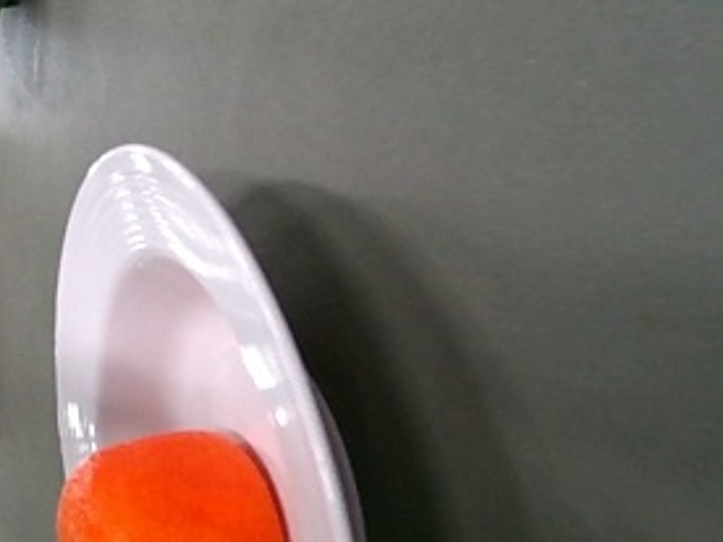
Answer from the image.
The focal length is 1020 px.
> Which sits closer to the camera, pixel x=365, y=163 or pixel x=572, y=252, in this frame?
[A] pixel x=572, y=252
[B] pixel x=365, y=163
A
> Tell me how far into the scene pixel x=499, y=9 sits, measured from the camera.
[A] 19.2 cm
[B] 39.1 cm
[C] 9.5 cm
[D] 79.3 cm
A
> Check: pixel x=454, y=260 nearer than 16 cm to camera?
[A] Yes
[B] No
B
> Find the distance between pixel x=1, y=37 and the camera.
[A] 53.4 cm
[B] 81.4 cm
A
